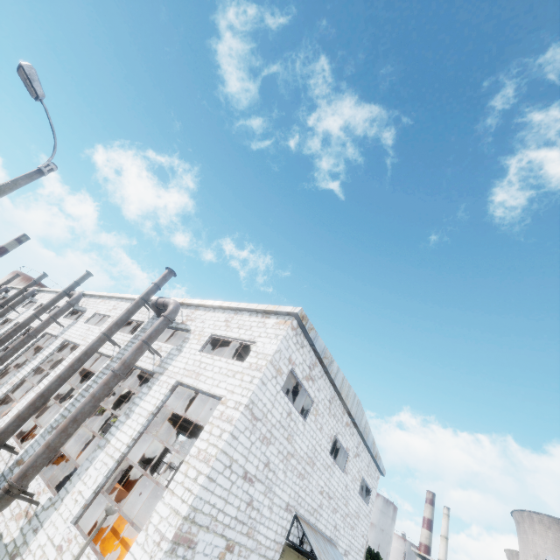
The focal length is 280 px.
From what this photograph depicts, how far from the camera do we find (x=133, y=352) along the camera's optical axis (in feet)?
41.9

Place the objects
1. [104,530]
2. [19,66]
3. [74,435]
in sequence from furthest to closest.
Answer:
[74,435] → [104,530] → [19,66]

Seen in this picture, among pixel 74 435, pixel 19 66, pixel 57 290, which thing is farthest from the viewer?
pixel 57 290

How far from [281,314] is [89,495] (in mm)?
9110

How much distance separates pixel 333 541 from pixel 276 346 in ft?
42.0

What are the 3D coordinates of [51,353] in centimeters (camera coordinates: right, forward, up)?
(-1579, 1933, -510)

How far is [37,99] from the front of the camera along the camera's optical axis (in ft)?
26.8

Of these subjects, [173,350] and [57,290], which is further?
[57,290]

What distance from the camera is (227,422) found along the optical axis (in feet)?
30.8

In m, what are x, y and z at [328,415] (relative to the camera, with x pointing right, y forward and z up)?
(2.56, 14.75, -7.12)

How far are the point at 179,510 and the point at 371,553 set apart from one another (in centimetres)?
6709

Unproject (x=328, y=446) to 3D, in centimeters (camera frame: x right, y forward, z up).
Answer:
(256, 1477, -879)

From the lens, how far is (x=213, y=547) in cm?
855

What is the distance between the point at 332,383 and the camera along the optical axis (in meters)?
14.8

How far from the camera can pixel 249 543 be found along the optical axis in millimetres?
9859

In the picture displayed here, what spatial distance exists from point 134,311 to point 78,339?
19.6 ft

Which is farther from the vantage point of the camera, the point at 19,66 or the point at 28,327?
the point at 28,327

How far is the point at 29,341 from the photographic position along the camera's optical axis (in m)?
20.1

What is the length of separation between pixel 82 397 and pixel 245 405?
9566 mm

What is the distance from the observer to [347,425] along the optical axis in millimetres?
16812

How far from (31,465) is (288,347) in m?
10.0

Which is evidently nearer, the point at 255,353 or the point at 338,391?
the point at 255,353

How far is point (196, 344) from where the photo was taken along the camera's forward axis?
13320 mm
